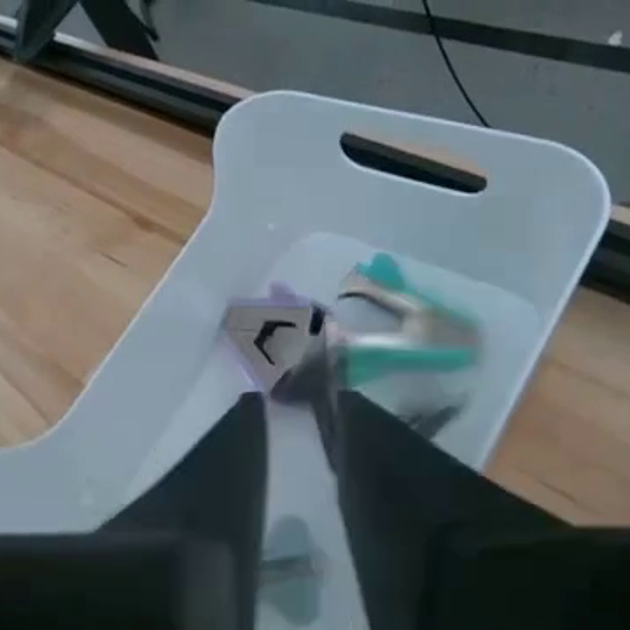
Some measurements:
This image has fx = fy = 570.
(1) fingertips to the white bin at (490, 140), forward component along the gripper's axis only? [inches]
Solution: Around 3.7 in
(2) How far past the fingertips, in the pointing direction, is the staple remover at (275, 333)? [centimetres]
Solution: Around 12.8 cm
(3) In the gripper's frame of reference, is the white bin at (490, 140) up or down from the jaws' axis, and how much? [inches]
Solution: Up: 1.8 in
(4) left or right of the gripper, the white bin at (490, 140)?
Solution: Right
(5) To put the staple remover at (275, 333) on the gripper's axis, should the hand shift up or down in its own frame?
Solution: Down
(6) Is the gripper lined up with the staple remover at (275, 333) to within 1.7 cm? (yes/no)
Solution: No
